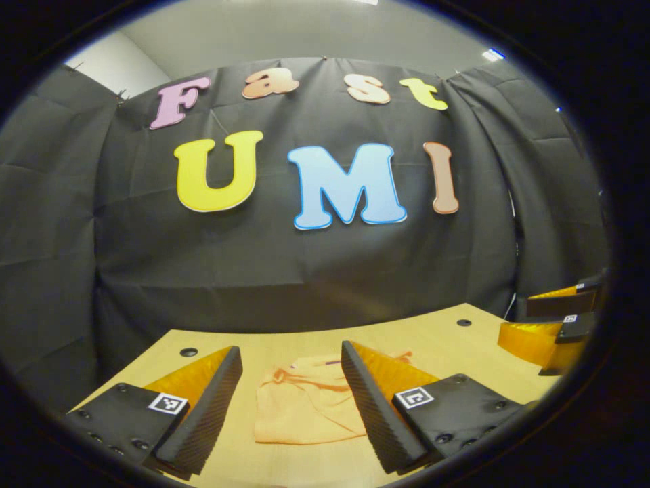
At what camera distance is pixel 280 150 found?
0.747 m

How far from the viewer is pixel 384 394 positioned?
0.076 m

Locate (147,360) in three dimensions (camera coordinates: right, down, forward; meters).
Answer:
(-0.492, 0.392, 0.378)

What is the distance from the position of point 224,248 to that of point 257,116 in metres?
0.671

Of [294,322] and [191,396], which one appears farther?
[294,322]

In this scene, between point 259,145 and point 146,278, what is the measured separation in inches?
30.29

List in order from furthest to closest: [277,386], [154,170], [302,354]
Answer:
[154,170] → [302,354] → [277,386]

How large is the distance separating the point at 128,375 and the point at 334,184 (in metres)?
0.951

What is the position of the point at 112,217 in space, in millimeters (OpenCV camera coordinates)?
(-945, -152, 619)

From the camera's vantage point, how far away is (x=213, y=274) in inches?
26.98

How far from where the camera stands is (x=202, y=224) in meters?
0.693

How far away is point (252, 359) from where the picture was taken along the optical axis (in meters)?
0.501

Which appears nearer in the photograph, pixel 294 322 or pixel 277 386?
pixel 277 386

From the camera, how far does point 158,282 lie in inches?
25.61

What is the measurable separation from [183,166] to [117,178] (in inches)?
16.20

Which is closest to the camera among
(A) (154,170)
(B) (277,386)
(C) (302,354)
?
(B) (277,386)

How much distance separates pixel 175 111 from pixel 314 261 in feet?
3.666

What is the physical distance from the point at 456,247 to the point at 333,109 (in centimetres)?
83.7

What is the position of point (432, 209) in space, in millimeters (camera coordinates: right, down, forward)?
(434, -155, 777)

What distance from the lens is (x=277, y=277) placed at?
708 mm

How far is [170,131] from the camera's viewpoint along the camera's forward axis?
0.689 meters

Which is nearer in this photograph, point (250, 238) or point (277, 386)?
point (277, 386)

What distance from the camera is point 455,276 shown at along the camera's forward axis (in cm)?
78.2
